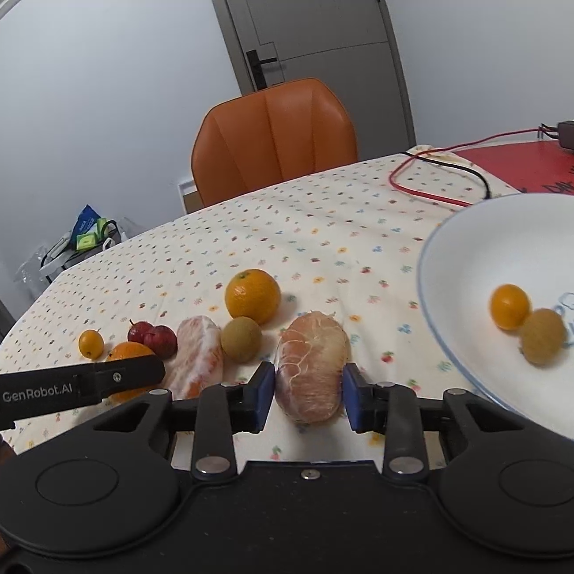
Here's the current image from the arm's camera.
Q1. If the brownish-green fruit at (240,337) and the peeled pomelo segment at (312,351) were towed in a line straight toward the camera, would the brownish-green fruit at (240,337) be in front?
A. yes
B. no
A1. B.

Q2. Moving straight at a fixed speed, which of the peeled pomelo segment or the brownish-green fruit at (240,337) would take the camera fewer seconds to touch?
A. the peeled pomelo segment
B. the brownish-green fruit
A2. A.

